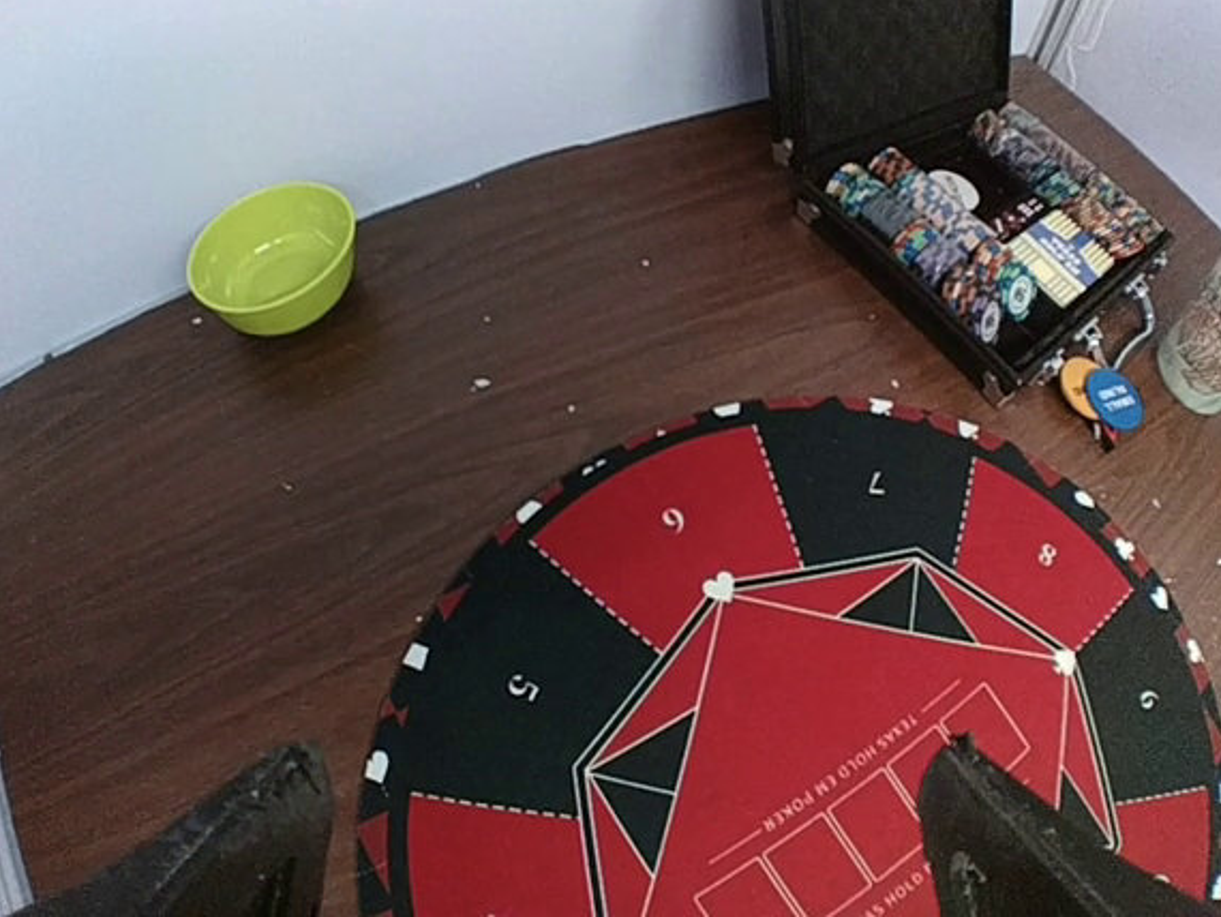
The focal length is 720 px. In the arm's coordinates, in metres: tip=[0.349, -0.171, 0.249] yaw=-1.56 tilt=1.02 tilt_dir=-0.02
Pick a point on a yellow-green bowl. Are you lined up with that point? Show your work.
Yellow-green bowl: pixel (270, 264)
Where the gripper would land if it went straight down: (608, 829)
Error right in the picture ≈ -0.232 m
Error up in the picture ≈ 0.320 m
Picture right, in the arm's axes = (cos(yaw), sin(yaw)) = (cos(-1.56), sin(-1.56)) = (0.011, -1.000)
Picture up, in the arm's axes = (-sin(yaw), cos(yaw)) = (1.000, 0.011)
Move = error right × picture right + error up × picture up = -0.232 × (0.011, -1.000) + 0.320 × (1.000, 0.011) = (0.317, 0.236) m
Goal = tip + move = (0.349, -0.171) + (0.317, 0.236) = (0.666, 0.065) m
Length of the move = √(0.317² + 0.236²) = 0.395 m
Lined up (within 0.02 m)? 0.395 ≥ 0.02, so no
